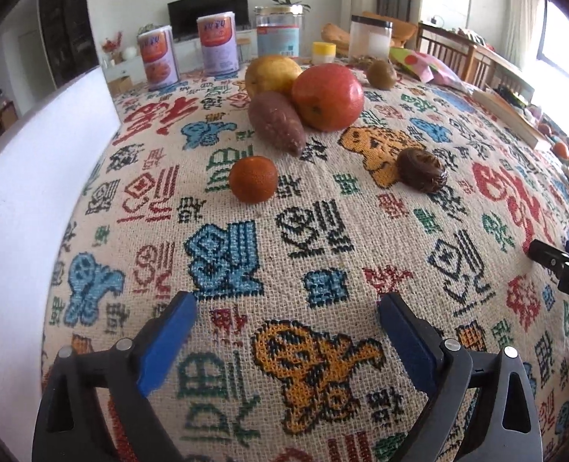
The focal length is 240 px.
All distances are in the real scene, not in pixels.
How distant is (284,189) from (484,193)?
18.9cm

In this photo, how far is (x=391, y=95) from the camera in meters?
0.29

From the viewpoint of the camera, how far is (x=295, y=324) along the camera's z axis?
108mm

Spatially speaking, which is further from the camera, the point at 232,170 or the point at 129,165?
the point at 129,165

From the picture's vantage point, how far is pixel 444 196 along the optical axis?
0.524 feet

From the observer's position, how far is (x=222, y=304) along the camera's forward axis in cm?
11.4

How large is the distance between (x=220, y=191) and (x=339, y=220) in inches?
3.33

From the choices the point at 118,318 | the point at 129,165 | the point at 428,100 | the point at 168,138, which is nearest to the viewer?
the point at 118,318

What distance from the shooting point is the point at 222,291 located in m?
0.12

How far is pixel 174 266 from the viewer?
12.8 cm

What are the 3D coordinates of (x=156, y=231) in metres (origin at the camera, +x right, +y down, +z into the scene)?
(-0.086, 0.000, 0.143)

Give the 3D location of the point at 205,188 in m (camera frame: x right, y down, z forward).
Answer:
(-0.058, -0.031, 0.166)

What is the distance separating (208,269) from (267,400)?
3.00 inches

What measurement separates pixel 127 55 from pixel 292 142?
298.0 centimetres

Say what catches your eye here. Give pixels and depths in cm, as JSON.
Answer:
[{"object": "small orange", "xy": [254, 179], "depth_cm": 13.9}, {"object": "fruits", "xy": [328, 95], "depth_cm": 16.8}, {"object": "table", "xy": [328, 244], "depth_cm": 13.5}]

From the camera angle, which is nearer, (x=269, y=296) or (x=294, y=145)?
(x=269, y=296)

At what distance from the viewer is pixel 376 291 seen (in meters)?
0.12

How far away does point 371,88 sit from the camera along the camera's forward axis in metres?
0.30
